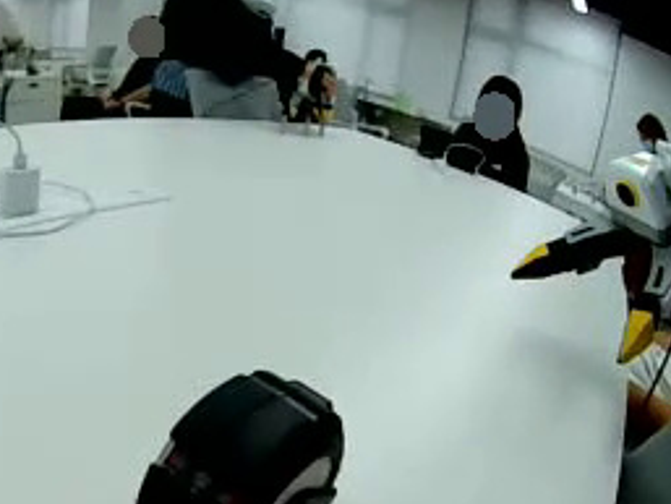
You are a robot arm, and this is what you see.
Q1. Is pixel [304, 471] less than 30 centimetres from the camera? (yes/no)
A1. Yes.

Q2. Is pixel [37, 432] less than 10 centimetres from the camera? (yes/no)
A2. No.

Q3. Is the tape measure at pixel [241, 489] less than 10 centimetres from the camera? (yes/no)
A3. No.

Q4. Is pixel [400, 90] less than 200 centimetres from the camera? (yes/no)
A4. No.

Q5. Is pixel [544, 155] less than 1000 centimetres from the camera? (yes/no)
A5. Yes.

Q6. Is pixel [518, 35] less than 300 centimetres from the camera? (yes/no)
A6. No.

